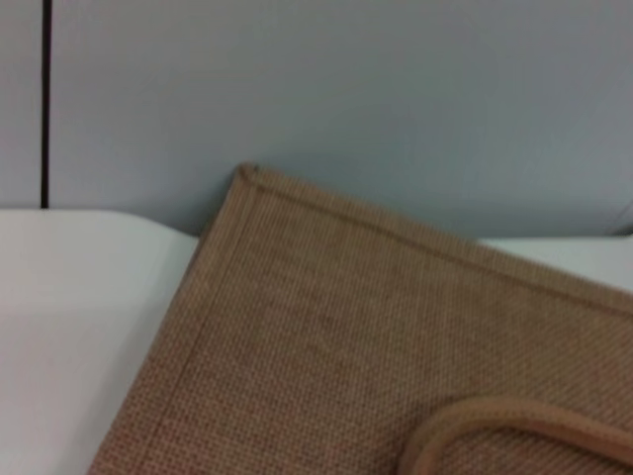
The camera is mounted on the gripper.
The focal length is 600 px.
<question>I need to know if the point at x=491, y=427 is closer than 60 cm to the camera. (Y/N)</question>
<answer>Y</answer>
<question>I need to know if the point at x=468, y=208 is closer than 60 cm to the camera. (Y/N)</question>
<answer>Y</answer>
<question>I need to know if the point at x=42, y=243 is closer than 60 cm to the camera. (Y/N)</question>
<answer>Y</answer>
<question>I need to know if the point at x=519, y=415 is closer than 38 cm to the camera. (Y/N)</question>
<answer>Y</answer>
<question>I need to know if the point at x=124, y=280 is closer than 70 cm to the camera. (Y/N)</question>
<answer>Y</answer>
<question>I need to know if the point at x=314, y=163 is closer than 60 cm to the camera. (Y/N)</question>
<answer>Y</answer>
